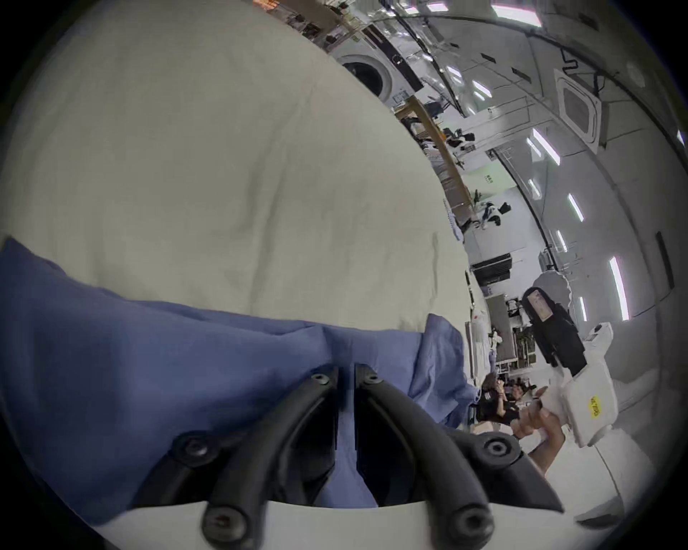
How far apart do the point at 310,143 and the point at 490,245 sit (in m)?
5.366

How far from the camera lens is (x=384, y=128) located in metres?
0.461

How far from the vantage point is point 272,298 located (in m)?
0.116

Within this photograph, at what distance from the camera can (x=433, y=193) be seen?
68.1 cm

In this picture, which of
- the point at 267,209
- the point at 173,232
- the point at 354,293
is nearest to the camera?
the point at 173,232

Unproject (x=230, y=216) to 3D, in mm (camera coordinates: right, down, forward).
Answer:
(-67, -35, 106)

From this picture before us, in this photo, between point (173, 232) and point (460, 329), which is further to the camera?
point (460, 329)

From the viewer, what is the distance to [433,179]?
0.860 m

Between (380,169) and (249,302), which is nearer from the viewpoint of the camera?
(249,302)

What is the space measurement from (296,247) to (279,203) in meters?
0.035

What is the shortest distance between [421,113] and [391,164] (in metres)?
1.352

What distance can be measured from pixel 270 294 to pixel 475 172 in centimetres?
614.8

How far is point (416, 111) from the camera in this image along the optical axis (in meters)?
1.147

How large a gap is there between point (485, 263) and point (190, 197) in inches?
225.64

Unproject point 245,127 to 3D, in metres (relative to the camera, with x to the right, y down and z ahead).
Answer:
(-0.079, -0.119, 0.123)

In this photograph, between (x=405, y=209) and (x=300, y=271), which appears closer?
(x=300, y=271)

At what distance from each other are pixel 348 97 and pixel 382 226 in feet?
1.125

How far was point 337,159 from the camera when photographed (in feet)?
0.694

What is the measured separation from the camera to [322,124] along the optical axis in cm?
21.2

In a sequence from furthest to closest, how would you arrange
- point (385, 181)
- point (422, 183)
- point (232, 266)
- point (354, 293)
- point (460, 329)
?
1. point (422, 183)
2. point (460, 329)
3. point (385, 181)
4. point (354, 293)
5. point (232, 266)

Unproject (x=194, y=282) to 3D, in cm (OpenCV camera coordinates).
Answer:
(-7.4, 0.4, 8.4)

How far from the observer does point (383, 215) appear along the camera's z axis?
0.264 meters

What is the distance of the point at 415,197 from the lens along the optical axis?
428 mm
